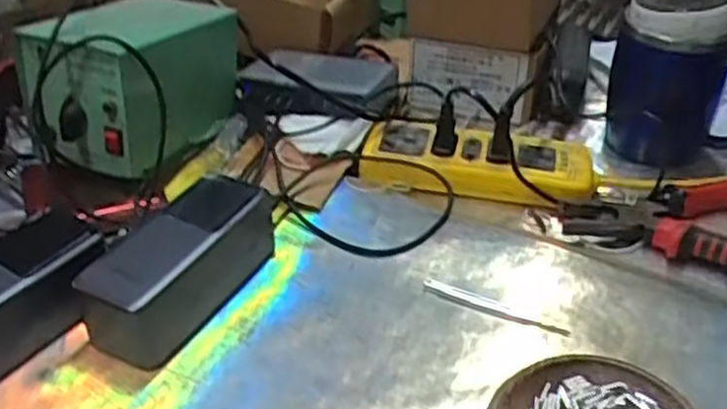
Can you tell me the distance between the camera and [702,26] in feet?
1.82

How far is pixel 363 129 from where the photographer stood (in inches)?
23.87

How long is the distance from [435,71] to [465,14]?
8.5cm

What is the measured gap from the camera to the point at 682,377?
1.413ft

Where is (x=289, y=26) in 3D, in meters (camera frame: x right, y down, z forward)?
(-0.070, -0.169, 0.722)

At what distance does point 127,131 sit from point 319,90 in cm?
15.8

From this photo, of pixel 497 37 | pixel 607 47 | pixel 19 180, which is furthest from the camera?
pixel 607 47

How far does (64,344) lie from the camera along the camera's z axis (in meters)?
0.46

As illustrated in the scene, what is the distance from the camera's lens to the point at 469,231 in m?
0.54

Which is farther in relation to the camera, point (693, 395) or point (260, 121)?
point (260, 121)

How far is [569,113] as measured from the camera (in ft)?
2.10

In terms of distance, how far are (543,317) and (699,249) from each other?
0.442ft

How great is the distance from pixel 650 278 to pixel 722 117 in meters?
0.28

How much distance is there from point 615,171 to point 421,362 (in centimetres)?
27.6

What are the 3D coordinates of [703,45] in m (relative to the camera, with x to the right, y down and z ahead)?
(0.255, -0.119, 0.573)

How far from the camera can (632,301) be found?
0.48 metres

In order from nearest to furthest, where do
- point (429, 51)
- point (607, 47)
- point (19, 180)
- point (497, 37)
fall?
point (19, 180)
point (429, 51)
point (497, 37)
point (607, 47)

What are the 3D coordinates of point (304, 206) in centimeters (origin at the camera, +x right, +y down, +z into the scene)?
(-4.2, 0.1, 54.7)

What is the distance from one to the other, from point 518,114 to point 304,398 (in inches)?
13.30

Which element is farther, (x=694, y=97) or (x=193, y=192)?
(x=694, y=97)

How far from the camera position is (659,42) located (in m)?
0.58

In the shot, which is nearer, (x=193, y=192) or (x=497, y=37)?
(x=193, y=192)

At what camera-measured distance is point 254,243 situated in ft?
1.65
